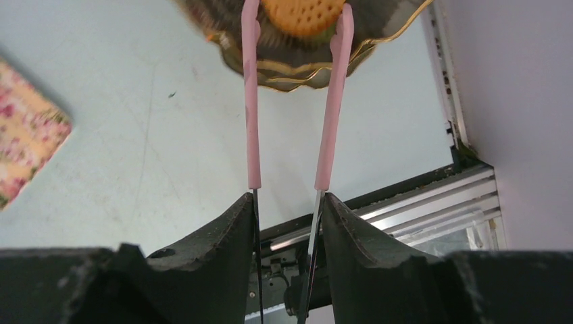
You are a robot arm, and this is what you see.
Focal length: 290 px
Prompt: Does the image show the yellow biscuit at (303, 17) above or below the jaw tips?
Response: above

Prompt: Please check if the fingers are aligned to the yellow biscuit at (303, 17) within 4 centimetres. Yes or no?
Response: no

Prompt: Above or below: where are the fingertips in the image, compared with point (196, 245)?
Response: above

